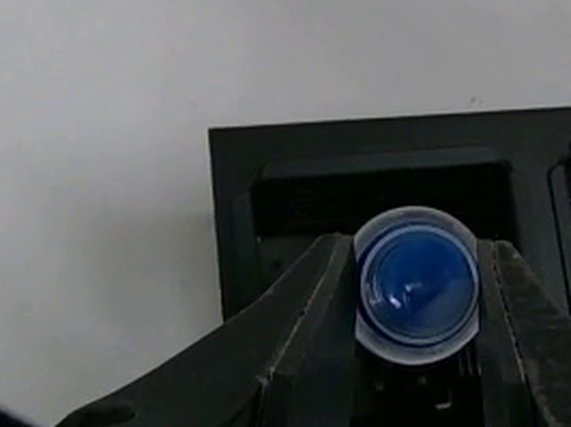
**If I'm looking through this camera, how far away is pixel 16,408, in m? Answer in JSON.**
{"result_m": 0.348}

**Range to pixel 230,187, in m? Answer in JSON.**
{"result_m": 0.238}

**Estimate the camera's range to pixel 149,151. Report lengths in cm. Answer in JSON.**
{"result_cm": 36.9}

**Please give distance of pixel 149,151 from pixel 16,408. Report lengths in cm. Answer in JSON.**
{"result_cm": 11.1}

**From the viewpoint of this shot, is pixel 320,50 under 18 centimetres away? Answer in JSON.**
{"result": false}

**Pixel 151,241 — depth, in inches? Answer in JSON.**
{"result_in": 14.3}

